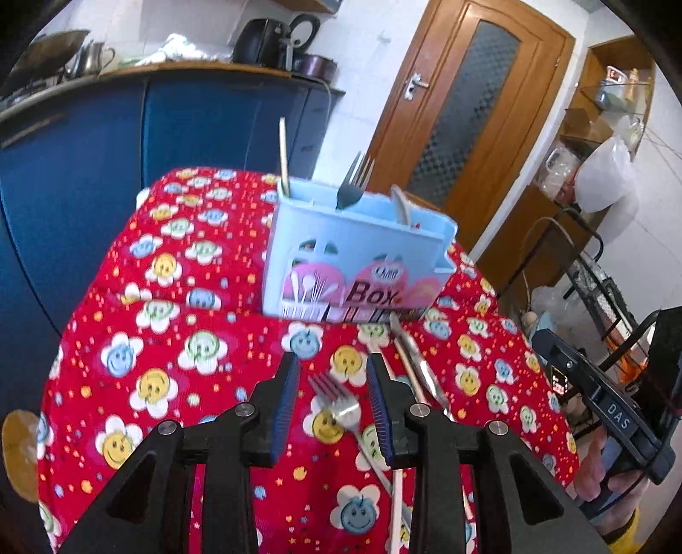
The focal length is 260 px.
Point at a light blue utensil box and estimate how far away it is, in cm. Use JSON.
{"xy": [358, 260], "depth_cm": 21.1}
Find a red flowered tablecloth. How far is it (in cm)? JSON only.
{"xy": [171, 324], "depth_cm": 19.1}
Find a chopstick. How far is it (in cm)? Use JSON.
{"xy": [284, 158], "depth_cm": 19.7}
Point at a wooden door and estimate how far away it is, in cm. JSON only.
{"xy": [473, 115], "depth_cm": 105.5}
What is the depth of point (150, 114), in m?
0.389
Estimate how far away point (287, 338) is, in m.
0.223
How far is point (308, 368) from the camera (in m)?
0.207
